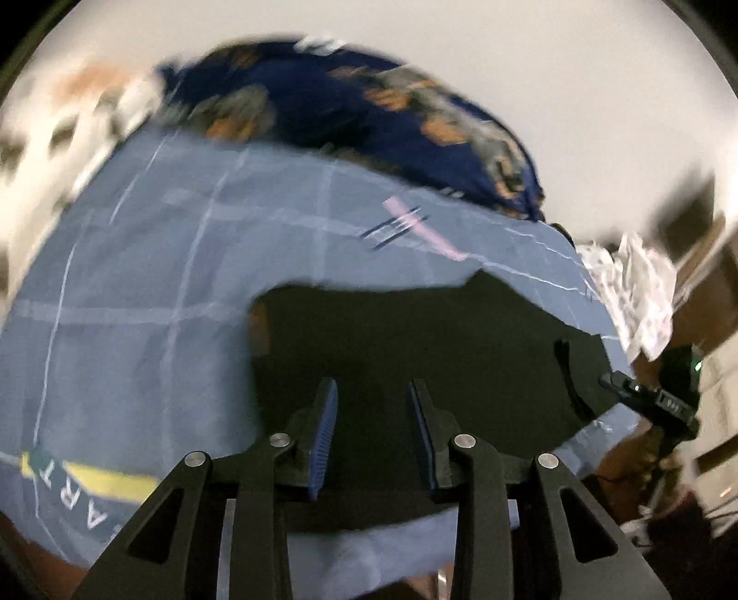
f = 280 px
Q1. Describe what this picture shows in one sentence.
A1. A robot gripper's black jaws are held over a dark garment spread on a blue denim-look cover, with a navy patterned cushion-like item behind it and another gripper at the right.

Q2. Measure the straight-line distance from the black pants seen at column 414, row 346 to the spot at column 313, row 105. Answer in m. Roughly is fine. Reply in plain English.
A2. The actual distance between the black pants seen at column 414, row 346 and the spot at column 313, row 105 is close to 0.34 metres.

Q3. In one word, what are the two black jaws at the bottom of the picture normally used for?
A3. Gripping

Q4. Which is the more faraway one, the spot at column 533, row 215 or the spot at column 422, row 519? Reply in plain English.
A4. Seen from the camera, of the spot at column 533, row 215 and the spot at column 422, row 519 the further one is the spot at column 533, row 215.

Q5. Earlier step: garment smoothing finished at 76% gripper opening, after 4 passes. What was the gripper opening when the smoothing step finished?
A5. The gripper opening was 76%.

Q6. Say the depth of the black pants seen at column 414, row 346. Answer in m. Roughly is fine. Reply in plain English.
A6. The picture puts the black pants seen at column 414, row 346 at a depth of 0.24 metres.

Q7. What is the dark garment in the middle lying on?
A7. A blue denim-look cover

